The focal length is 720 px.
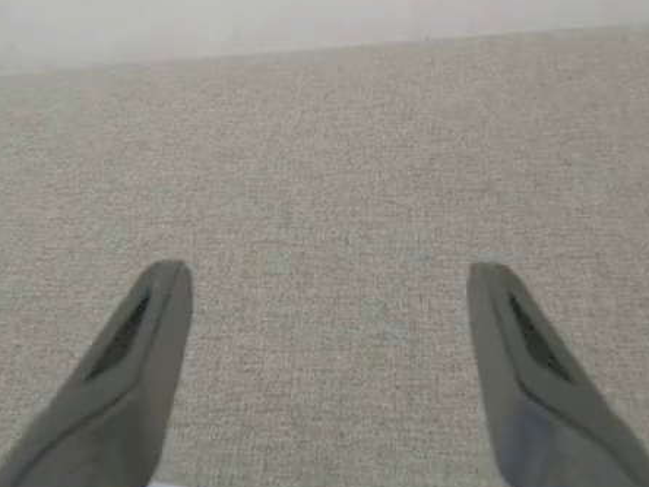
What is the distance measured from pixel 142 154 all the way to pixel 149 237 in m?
0.066

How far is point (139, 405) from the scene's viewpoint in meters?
0.083

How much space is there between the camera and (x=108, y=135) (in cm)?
35.6

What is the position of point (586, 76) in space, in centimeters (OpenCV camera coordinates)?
(12.9, -8.2, 35.0)

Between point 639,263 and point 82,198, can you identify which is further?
point 82,198

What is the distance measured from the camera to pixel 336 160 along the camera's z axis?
1.024ft

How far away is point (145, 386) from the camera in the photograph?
85 millimetres

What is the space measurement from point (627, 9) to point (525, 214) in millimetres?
339

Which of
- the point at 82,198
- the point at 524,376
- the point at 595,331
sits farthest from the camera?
the point at 82,198

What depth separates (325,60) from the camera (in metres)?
0.417

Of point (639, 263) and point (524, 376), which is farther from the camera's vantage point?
point (639, 263)

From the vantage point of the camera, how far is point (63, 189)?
0.321 m

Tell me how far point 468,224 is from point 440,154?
49mm

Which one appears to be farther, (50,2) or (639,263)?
(50,2)

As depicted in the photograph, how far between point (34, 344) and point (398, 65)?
0.239m

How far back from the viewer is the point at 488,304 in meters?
0.099

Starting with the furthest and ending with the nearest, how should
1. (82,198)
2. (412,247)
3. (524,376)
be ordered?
(82,198), (412,247), (524,376)

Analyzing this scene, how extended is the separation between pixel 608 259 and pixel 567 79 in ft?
0.443

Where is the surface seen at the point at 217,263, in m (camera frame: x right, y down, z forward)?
(-0.040, 0.007, 0.270)

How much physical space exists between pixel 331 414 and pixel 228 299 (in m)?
0.061

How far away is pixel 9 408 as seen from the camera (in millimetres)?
233

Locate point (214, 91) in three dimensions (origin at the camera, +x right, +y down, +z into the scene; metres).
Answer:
(-0.060, -0.083, 0.391)

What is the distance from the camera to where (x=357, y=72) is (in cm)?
39.2
